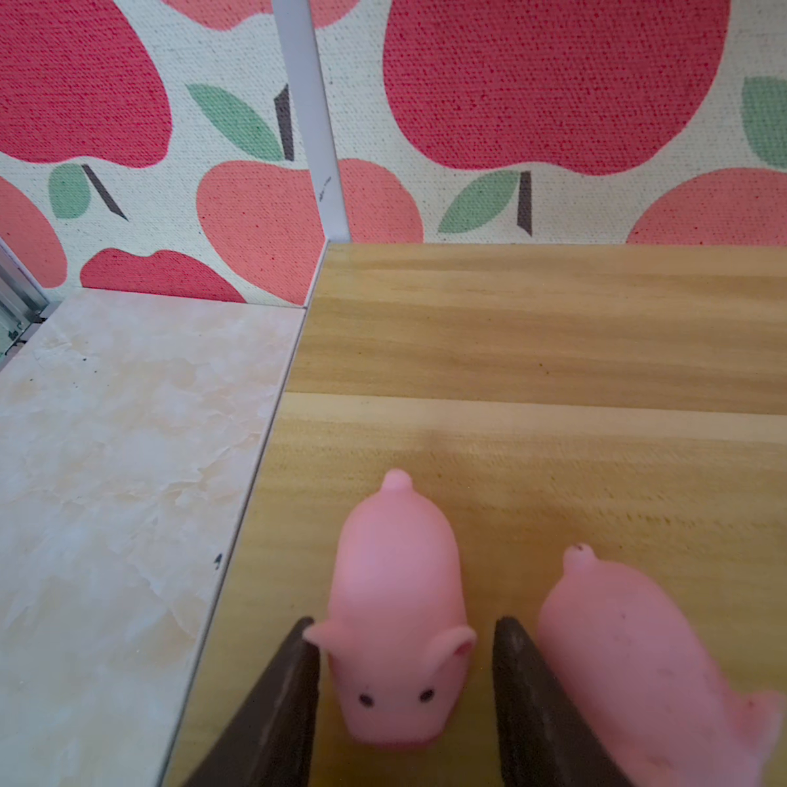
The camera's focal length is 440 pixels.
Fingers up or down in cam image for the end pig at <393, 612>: up
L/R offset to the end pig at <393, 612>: 0.3 cm to the left
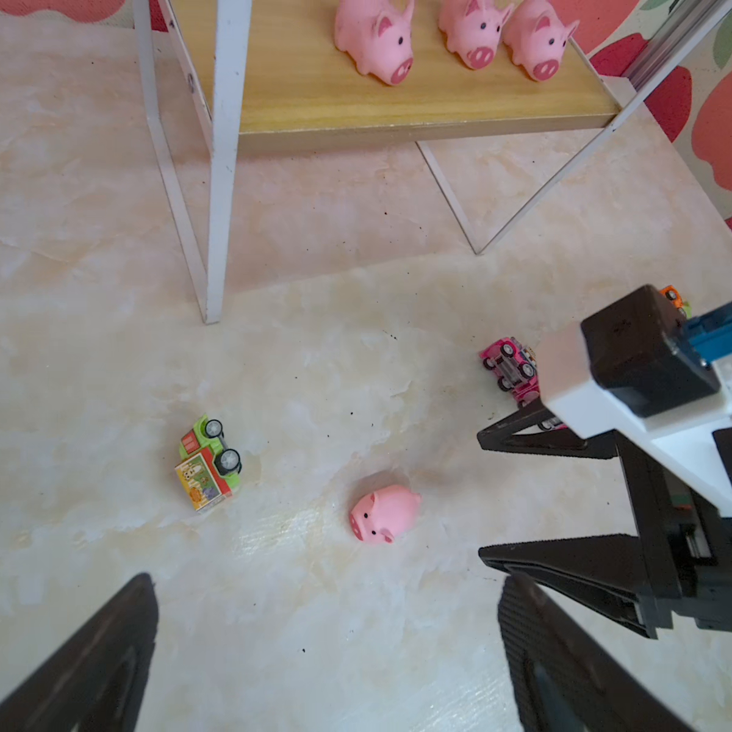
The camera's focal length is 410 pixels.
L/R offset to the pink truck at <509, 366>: 15.6 cm to the right
